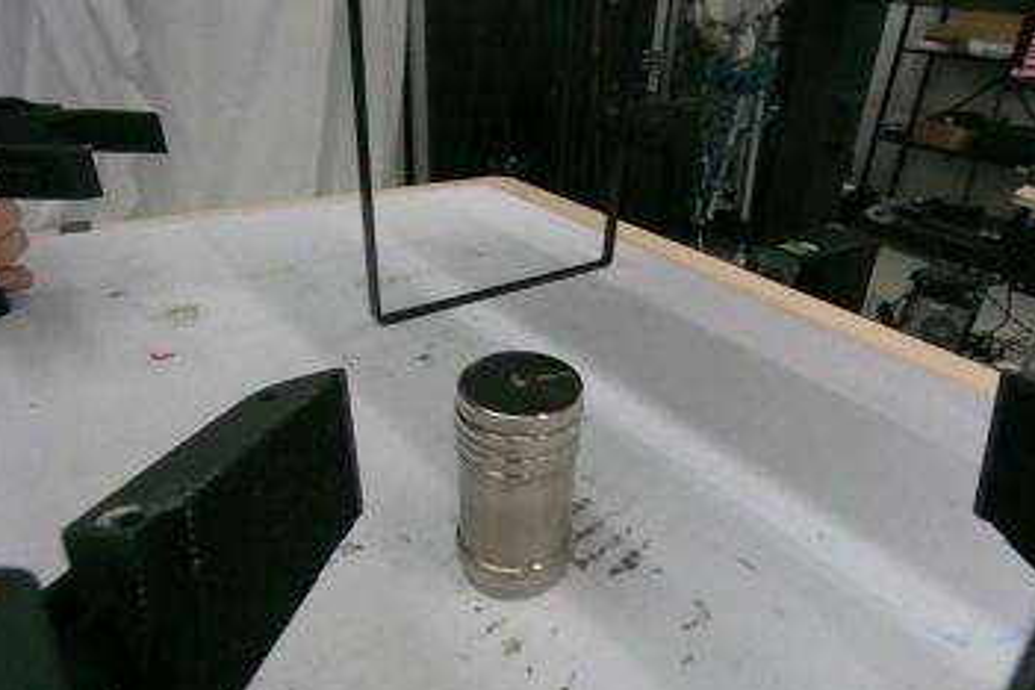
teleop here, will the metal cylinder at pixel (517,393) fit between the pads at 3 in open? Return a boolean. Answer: True
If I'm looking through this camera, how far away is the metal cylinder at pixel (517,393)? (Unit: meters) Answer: Close to 0.198 m.
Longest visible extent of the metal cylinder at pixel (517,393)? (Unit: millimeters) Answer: close to 85 mm
